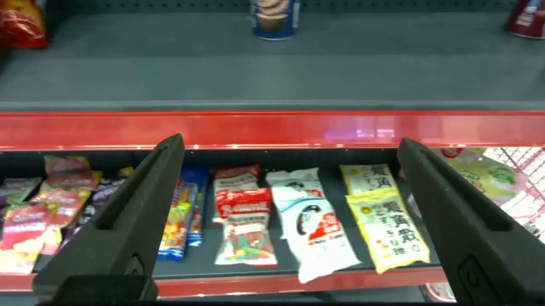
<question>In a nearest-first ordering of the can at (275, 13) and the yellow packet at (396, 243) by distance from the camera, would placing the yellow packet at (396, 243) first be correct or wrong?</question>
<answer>wrong</answer>
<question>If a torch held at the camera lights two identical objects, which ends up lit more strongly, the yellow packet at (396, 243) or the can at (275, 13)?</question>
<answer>the can</answer>
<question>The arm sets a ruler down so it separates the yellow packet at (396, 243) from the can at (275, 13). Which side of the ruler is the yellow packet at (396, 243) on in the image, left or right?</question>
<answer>right</answer>
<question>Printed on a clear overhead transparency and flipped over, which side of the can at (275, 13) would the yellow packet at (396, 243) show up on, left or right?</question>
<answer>left</answer>
